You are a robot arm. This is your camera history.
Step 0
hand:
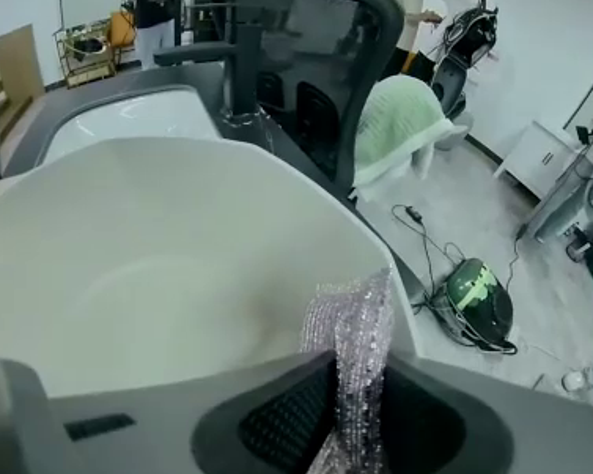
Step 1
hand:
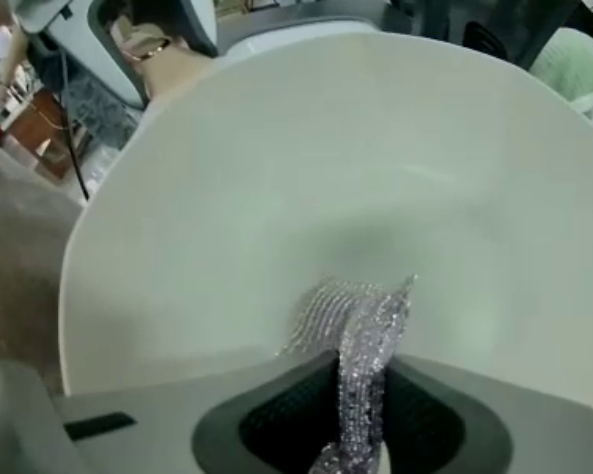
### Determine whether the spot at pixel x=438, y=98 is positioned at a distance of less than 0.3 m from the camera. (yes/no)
Yes

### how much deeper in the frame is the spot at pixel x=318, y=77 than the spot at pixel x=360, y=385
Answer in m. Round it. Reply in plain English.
Behind the spot at pixel x=360, y=385, at a greater camera distance, sits the spot at pixel x=318, y=77, by 0.07 m.

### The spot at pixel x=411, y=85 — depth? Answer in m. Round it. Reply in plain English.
The z-distance from the camera to the spot at pixel x=411, y=85 is 0.14 m.

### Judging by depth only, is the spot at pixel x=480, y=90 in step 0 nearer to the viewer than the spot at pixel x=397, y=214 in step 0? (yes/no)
No

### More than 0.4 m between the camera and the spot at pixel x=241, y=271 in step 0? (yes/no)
No

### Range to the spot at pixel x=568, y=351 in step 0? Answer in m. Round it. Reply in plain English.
Measured from the camera, the spot at pixel x=568, y=351 in step 0 is 0.77 m away.

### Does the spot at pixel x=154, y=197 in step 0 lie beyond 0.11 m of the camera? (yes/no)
Yes

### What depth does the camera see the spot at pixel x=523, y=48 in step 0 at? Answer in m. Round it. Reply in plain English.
The camera sees the spot at pixel x=523, y=48 in step 0 at a depth of 1.36 m.

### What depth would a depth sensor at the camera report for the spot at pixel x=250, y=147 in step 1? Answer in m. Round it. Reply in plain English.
Seen from the camera, the spot at pixel x=250, y=147 in step 1 lies at a depth of 0.17 m.

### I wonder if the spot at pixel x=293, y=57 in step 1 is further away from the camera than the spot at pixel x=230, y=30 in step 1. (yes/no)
No

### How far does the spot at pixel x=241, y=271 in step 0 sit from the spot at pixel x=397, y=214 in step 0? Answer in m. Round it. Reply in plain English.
The 3D distance between the spot at pixel x=397, y=214 in step 0 and the spot at pixel x=241, y=271 in step 0 comes to 1.40 m.

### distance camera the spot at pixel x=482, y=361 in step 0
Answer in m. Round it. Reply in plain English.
The estimated depth of the spot at pixel x=482, y=361 in step 0 from the camera is 0.82 m.

